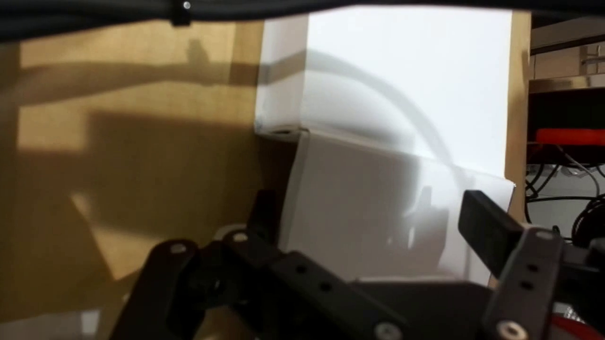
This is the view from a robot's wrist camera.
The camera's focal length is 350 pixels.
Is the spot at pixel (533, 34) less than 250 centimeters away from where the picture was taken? Yes.
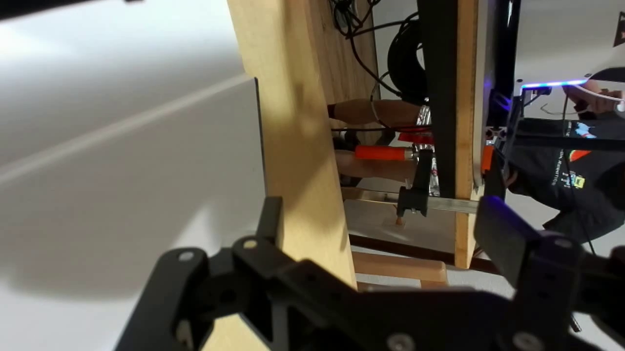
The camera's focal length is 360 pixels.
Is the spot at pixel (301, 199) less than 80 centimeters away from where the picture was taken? Yes.
